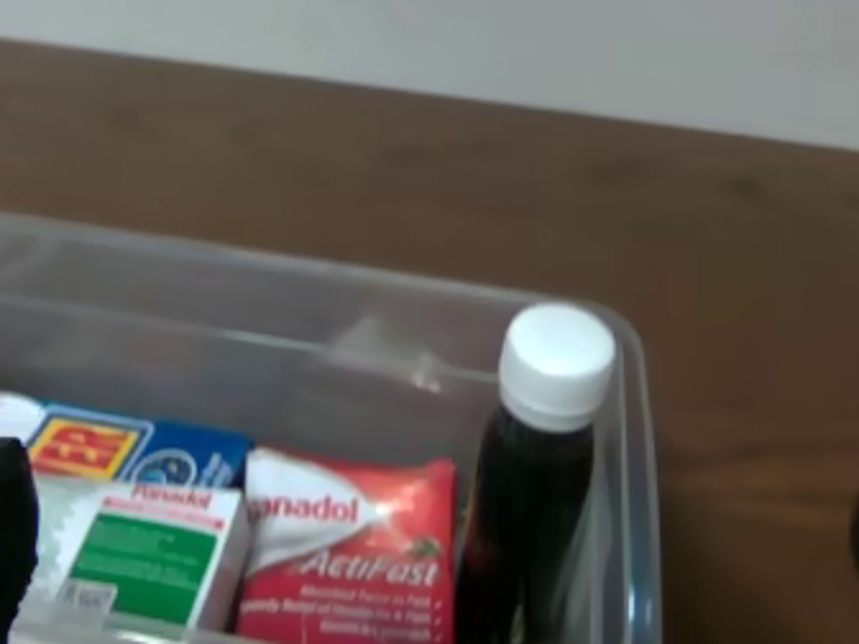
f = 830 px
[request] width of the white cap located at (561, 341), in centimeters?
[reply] The white cap located at (561, 341) is roughly 2.7 cm across.
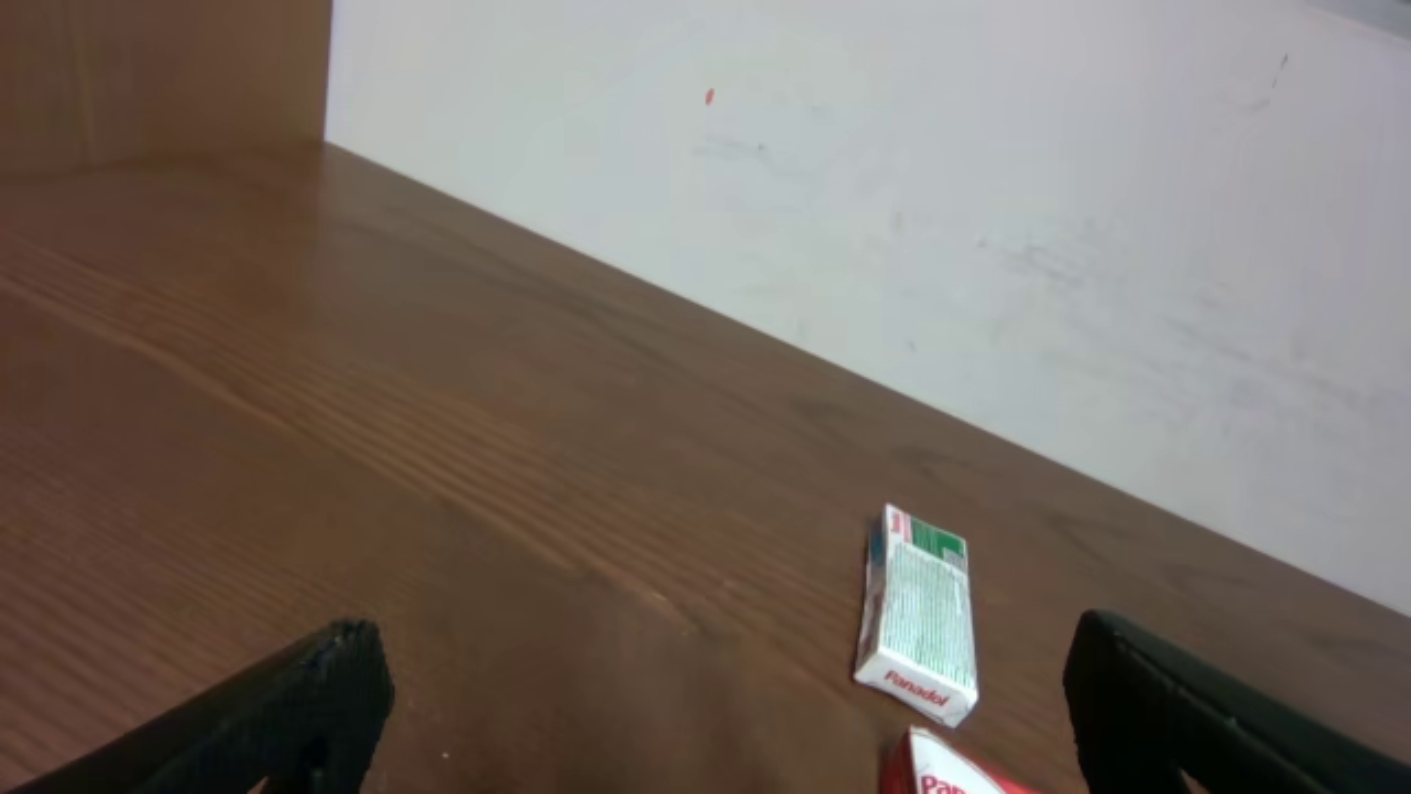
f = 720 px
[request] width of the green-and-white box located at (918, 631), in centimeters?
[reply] The green-and-white box located at (918, 631) is roughly 5.2 cm across.
